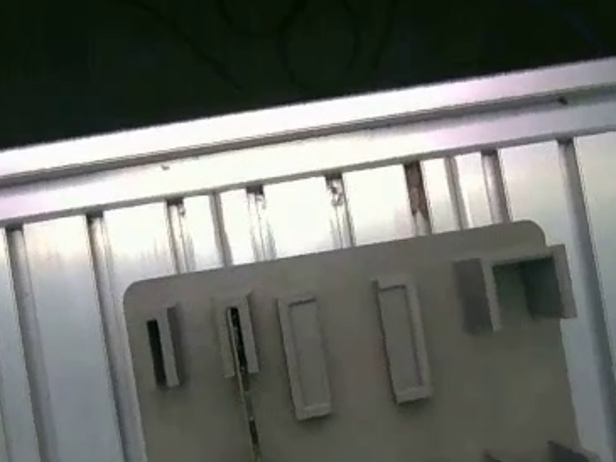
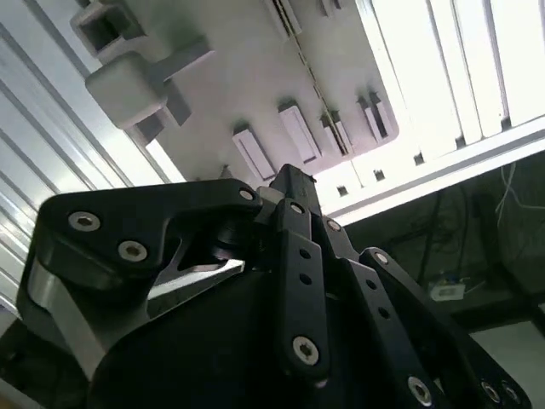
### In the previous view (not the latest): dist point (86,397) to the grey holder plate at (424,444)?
Just about 6.5 in.

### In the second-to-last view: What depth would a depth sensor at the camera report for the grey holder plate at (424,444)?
12.5 in, roughly.

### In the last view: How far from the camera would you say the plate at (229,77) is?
Looks like 11.3 in.

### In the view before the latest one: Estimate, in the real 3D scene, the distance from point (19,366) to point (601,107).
Just about 12.5 in.

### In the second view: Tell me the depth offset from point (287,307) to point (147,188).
It's 0.8 in deeper.

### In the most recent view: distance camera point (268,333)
Depth: 2.8 in.

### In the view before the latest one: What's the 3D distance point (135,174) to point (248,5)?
Approximately 37.0 in.

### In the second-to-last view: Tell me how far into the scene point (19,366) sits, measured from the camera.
12.5 in or so.

